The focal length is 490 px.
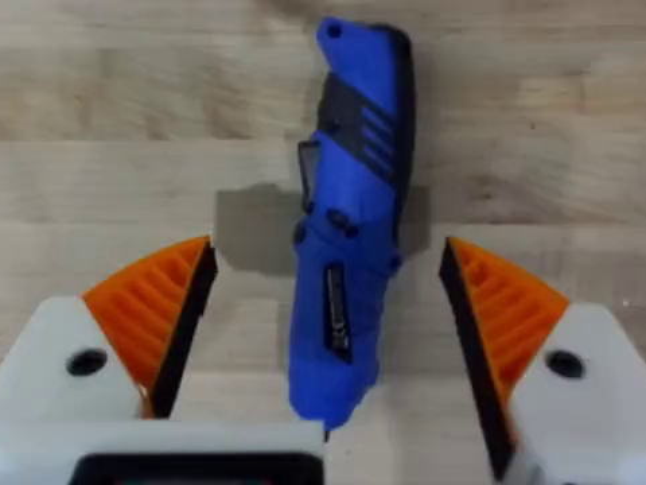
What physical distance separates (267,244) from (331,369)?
7.9 centimetres

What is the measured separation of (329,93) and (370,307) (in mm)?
106

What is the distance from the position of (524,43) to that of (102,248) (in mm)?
255

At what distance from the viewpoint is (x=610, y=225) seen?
10.57 inches

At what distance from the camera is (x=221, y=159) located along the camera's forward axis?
0.27 meters

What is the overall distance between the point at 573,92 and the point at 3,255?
331mm

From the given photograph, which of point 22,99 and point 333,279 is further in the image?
point 22,99

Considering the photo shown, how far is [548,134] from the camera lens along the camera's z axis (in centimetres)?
26.0

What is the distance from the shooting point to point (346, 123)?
229mm

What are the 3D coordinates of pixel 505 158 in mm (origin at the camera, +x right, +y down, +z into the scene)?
(97, -45, 263)

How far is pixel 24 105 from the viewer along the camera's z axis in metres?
0.27

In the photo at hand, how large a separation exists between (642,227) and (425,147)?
12.5cm

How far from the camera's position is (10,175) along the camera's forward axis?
27.7cm

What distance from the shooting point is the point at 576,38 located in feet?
0.82

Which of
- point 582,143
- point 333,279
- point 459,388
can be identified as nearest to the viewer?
point 333,279

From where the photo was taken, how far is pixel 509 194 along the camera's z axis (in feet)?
0.88

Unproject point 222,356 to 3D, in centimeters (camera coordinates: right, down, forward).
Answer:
(-6.0, 6.8, 29.5)

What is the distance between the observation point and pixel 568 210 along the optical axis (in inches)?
10.54

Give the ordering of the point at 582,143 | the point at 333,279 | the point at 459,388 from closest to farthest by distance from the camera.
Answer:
1. the point at 333,279
2. the point at 582,143
3. the point at 459,388

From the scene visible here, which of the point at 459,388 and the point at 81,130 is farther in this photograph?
the point at 459,388

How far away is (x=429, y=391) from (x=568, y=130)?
16.5cm

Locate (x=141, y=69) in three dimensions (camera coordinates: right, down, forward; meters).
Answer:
(-0.097, -0.093, 0.262)
